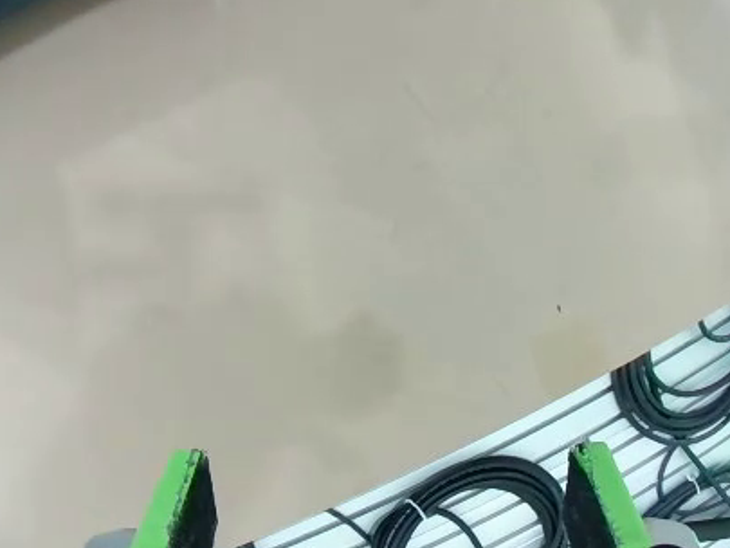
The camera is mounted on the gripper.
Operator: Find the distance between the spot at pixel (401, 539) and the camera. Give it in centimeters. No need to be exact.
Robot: From where the picture was taken, the spot at pixel (401, 539) is about 51 cm away.
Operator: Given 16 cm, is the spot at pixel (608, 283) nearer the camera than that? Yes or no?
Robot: No
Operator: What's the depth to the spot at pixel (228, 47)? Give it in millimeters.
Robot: Looking through the camera, the spot at pixel (228, 47) is about 316 mm away.
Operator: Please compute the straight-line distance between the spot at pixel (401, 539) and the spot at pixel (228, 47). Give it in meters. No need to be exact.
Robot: The segment joining the spot at pixel (401, 539) and the spot at pixel (228, 47) has a length of 0.40 m.
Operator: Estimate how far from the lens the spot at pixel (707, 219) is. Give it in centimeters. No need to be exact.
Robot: The estimated depth of the spot at pixel (707, 219) from the camera is 37 cm.
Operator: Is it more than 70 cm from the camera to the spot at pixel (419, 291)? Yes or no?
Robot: No
